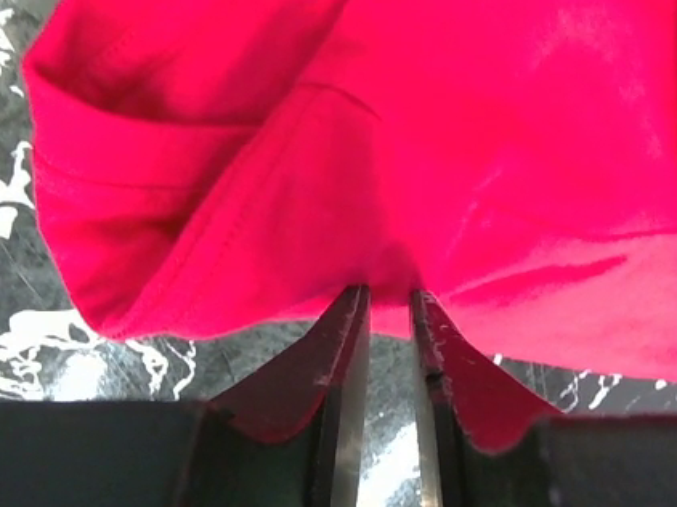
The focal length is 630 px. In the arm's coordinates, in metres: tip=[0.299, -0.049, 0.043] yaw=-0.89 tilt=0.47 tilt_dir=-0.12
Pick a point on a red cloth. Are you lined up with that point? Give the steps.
Red cloth: pixel (539, 77)
Spot straight below the gripper: (379, 290)
Offset right in the picture ≈ 0.045 m
Offset up in the picture ≈ 0.046 m
Picture right, in the arm's axes = (cos(yaw), sin(yaw)) = (cos(-0.89), sin(-0.89)) = (0.629, -0.777)
Picture up, in the arm's axes = (-sin(yaw), cos(yaw)) = (0.777, 0.629)
Move = offset right × picture right + offset up × picture up = 0.045 × (0.629, -0.777) + 0.046 × (0.777, 0.629) = (0.064, -0.006) m
New position = tip + move = (0.299, -0.049) + (0.064, -0.006) = (0.363, -0.055) m
Distance to move = √(0.064² + (-0.006)²) = 0.064 m
Lined up (within 0.02 m)? 0.064 ≥ 0.02, so no
